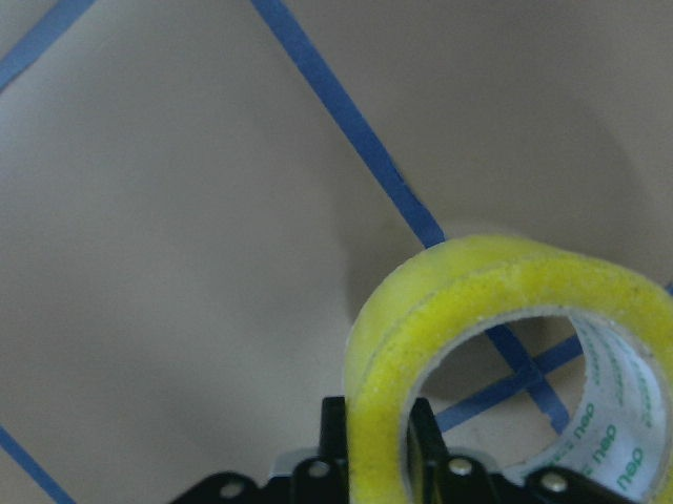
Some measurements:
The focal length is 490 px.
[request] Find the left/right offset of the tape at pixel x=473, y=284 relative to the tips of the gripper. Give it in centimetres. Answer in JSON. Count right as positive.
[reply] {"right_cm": 2.2}
